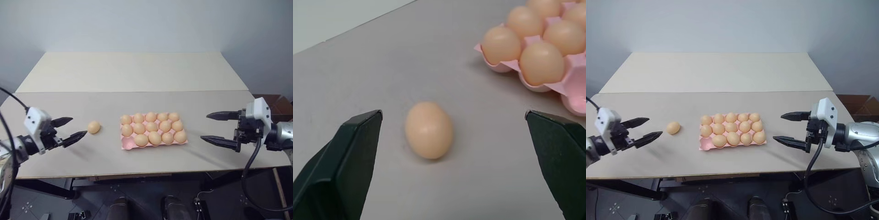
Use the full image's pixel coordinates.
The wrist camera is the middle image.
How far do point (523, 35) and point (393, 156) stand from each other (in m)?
0.180

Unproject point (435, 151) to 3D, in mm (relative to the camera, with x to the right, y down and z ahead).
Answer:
(-3, 31, 164)

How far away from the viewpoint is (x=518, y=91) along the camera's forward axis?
227 millimetres

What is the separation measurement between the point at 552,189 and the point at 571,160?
1.7 centimetres

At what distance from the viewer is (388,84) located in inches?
9.24

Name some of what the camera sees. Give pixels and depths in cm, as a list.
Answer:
- egg (429, 129): 16.3 cm

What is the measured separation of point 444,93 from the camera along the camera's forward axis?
225mm

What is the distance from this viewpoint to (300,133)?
19.8 centimetres

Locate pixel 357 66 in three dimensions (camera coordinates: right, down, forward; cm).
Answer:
(-9.5, -5.0, 25.4)

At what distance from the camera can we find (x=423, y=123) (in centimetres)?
16.4

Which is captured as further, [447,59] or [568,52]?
[447,59]

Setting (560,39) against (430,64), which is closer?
(560,39)

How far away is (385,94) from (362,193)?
0.517ft

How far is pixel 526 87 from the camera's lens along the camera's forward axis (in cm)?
21.5

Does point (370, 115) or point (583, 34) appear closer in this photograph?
point (370, 115)

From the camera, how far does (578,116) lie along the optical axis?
206 mm

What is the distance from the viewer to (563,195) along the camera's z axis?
0.251 ft

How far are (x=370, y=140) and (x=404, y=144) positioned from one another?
0.106m
